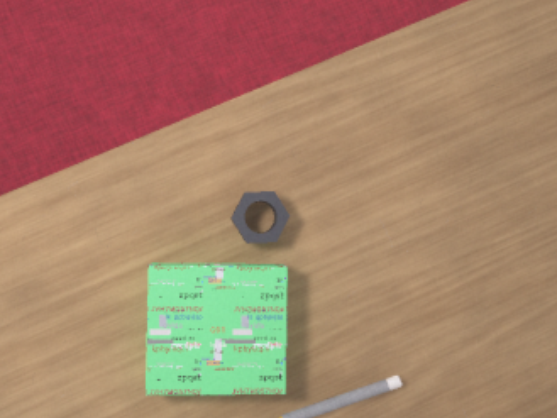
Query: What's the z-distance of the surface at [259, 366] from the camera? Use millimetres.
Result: 430 mm
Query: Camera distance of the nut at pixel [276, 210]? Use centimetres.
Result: 44.4 cm
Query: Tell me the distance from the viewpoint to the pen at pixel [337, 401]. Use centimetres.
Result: 45.8 cm
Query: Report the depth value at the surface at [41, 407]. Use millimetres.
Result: 439 mm
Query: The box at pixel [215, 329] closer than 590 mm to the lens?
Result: Yes
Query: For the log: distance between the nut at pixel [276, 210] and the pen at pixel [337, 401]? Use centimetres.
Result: 15.6 cm
